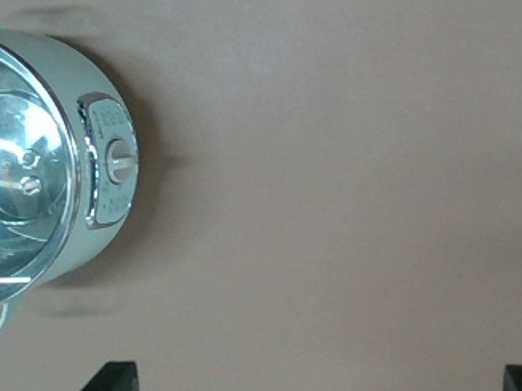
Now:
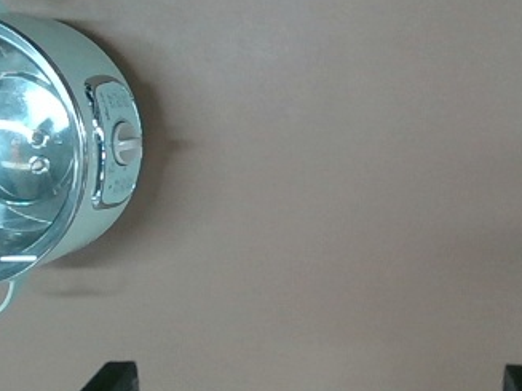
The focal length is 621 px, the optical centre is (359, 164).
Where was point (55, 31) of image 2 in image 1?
[47, 48]
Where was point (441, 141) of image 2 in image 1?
[443, 154]
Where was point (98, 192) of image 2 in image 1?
[92, 211]
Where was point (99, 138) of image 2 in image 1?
[93, 156]
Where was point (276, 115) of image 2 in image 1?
[275, 130]
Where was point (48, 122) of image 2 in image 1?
[43, 140]
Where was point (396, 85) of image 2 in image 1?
[396, 98]
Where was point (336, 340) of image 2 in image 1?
[338, 359]
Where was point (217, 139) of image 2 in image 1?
[215, 155]
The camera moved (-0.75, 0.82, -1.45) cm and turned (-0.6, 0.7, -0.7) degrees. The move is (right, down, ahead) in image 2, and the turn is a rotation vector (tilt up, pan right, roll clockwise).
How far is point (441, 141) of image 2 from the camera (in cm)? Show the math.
In image 1: (443, 154)
Lens distortion: small
Corrected for the turn = (443, 154) rotated by (0.6, -0.7, 0.7) degrees = (435, 148)
Disparity in y = 148 - 141 = 7 px, too small to triangulate
Estimated depth: about 63.5 cm
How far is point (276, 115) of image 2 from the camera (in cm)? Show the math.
In image 1: (275, 130)
Lens distortion: small
Corrected for the turn = (275, 130) rotated by (0.6, -0.7, 0.7) degrees = (268, 122)
Disparity in x = 268 - 276 = -8 px, too small to triangulate
Estimated depth: about 64.1 cm
